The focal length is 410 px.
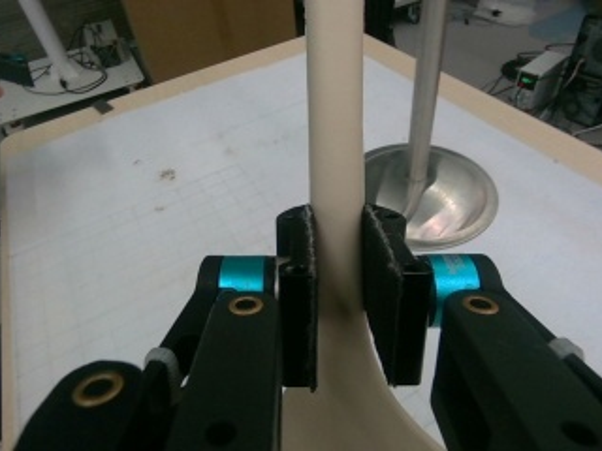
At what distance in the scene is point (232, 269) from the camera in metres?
0.08

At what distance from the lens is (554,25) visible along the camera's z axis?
2.12m

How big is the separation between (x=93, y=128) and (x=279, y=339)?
571 mm

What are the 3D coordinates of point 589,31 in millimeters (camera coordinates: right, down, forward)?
(940, -635, 1334)

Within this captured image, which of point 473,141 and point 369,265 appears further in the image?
point 473,141

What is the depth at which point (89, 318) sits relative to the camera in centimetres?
32.5

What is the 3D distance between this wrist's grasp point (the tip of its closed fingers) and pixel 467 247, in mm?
260

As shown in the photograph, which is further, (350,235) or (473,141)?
(473,141)

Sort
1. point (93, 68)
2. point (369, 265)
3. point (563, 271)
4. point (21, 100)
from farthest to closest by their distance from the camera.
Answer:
point (93, 68), point (21, 100), point (563, 271), point (369, 265)

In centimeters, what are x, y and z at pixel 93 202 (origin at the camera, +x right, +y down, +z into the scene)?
(-22.0, -2.5, 42.8)

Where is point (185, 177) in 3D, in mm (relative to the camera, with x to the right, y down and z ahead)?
(-126, -52, 443)

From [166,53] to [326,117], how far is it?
199.5cm

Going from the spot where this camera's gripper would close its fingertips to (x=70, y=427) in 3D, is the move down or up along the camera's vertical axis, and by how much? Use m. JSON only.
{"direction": "down", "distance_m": 0.017}

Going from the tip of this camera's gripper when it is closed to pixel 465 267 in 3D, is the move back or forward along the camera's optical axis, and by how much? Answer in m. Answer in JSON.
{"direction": "back", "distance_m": 0.035}

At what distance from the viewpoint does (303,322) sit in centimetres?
7.6

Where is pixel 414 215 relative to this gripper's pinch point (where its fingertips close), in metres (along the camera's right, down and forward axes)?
(0.092, -0.015, 0.247)

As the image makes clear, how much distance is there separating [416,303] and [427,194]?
0.32 meters

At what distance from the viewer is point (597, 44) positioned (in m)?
1.33

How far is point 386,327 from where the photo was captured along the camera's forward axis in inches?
3.23

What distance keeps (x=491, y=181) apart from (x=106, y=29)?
7.651 feet

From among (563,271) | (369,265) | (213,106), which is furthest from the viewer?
(213,106)

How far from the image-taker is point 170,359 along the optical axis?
6.4cm

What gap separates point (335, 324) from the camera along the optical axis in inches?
4.19

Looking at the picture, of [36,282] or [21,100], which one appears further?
[21,100]

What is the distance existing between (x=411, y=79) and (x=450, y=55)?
1712 millimetres

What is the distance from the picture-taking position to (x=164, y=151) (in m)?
0.48

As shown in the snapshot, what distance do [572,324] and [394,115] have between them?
0.29 metres
